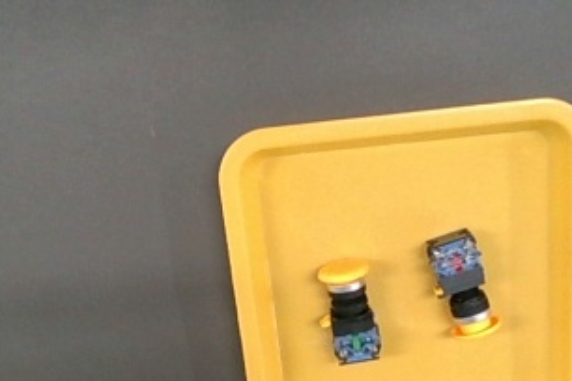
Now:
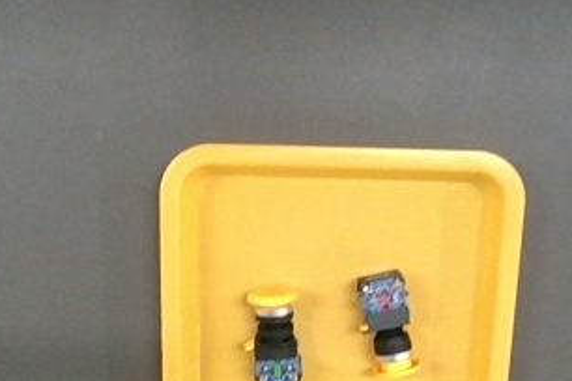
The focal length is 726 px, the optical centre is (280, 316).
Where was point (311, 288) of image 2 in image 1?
[381, 257]
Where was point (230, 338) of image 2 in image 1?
[306, 315]
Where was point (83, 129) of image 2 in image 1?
[134, 127]
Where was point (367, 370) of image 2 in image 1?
[446, 332]
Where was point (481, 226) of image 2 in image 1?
[550, 173]
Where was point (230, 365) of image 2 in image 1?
[309, 340]
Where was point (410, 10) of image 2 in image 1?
out of view
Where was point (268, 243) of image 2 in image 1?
[332, 218]
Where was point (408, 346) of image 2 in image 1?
[485, 305]
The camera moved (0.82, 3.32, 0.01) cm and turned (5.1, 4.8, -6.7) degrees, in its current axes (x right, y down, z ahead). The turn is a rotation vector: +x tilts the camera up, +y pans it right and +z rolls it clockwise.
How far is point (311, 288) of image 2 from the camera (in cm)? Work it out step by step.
In image 1: (381, 257)
Lens distortion: small
Corrected for the turn = (381, 257) rotated by (-5.1, -4.8, 6.7) degrees = (322, 330)
Disparity in y = 330 - 288 = 42 px
Pixels from centre = 330 - 316 = 14 px
Depth = (focal length * move down - pixels from centre * move ahead) / disparity = (726 * 3.32 - 14 * 0.01) / 42 = (2410.32 - 0.14) / 42 = 2410.18 / 42 = 57.4 cm
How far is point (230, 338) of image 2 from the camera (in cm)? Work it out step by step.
In image 1: (306, 315)
Lens distortion: small
Corrected for the turn = (306, 315) rotated by (-5.1, -4.8, 6.7) degrees = (241, 379)
Disparity in y = 379 - 338 = 41 px
Pixels from centre = 379 - 316 = 63 px
Depth = (focal length * move down - pixels from centre * move ahead) / disparity = (726 * 3.32 - 63 * 0.01) / 41 = (2410.32 - 0.63) / 41 = 2409.69 / 41 = 58.8 cm
